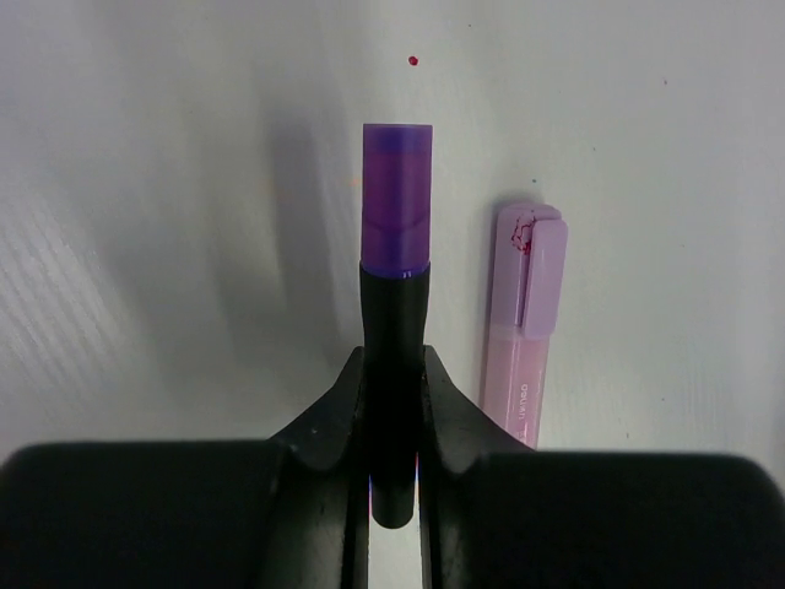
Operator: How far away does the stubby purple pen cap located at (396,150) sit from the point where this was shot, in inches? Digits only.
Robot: 3.8
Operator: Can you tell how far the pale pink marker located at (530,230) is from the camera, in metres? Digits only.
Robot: 0.155
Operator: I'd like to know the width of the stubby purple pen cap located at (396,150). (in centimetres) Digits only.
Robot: 1.4
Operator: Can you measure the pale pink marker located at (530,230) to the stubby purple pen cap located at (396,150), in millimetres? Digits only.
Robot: 73
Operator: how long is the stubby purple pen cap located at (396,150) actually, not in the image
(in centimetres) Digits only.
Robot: 3.1
